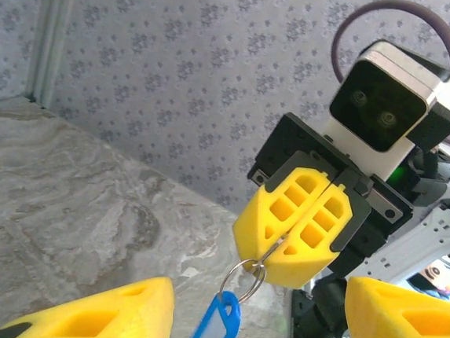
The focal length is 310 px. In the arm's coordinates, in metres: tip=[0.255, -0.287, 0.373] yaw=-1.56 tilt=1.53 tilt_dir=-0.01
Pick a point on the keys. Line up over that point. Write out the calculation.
Keys: at (214, 331)
Where the gripper would land: below the picture
Gap right in the picture ≈ 0.005 m
Gap up in the picture ≈ 0.023 m
Picture right, in the arm's axes = (cos(yaw), sin(yaw)) = (cos(-1.56), sin(-1.56)) = (0.011, -1.000)
Picture up, in the arm's axes = (-sin(yaw), cos(yaw)) = (1.000, 0.011)
Move = gap right × picture right + gap up × picture up = 0.005 × (0.011, -1.000) + 0.023 × (1.000, 0.011) = (0.023, -0.005) m
Target = tip + move = (0.255, -0.287) + (0.023, -0.005) = (0.278, -0.292) m
Length of the move = √(0.023² + (-0.005)²) = 0.024 m
Lined up to begin with (within 0.02 m)? 0.024 ≥ 0.02, so no
